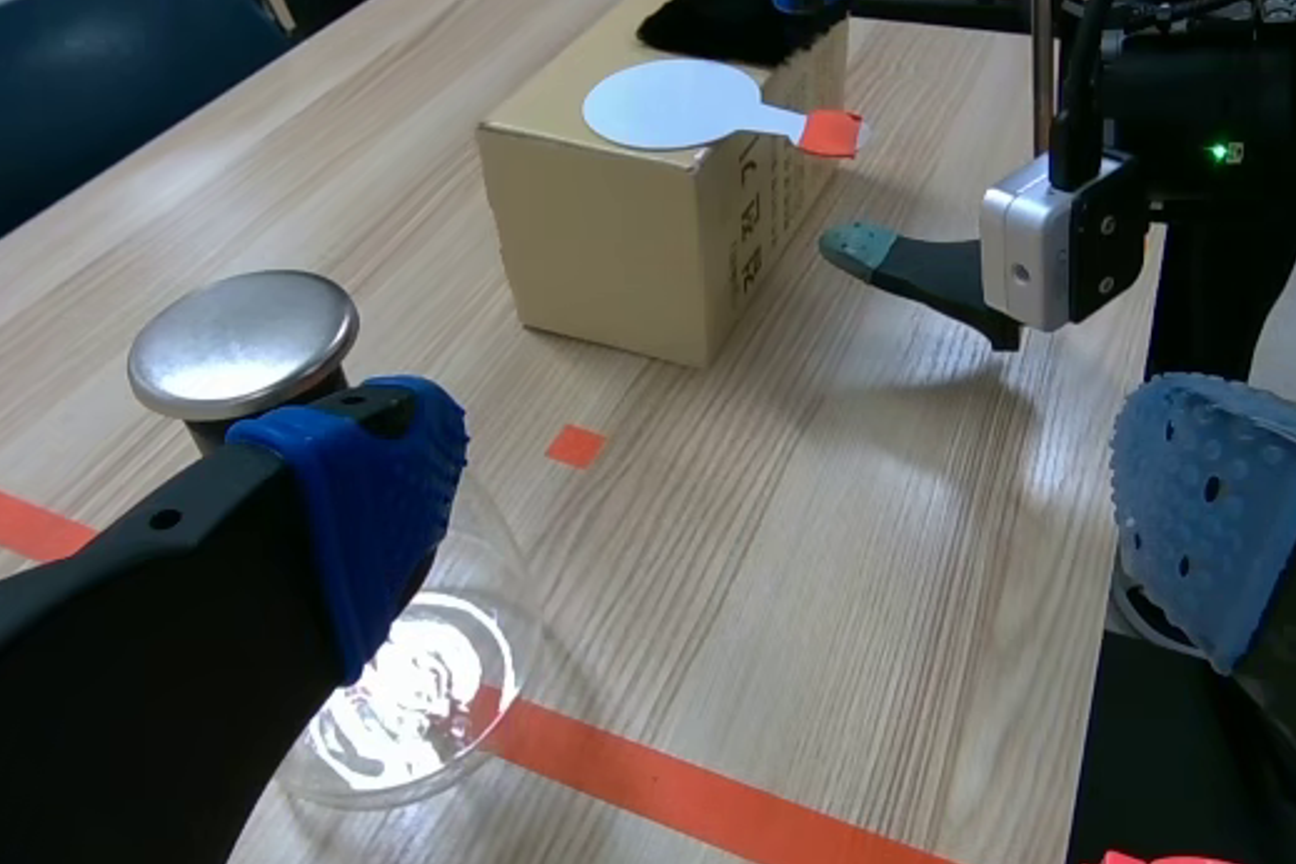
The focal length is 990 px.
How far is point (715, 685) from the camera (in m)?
0.31
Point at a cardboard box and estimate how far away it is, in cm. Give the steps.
Pixel: (635, 248)
Endpoints: (550, 63), (735, 320)
Span in pixels = √((735 − 550)² + (320 − 63)²) = 317 px
True span ≈ 13.1 cm
Distance from the camera = focal length × true span ÷ span in pixels = 990 × 13.1 ÷ 317 = 40.9 cm
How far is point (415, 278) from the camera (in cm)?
47.8
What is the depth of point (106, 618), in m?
0.07
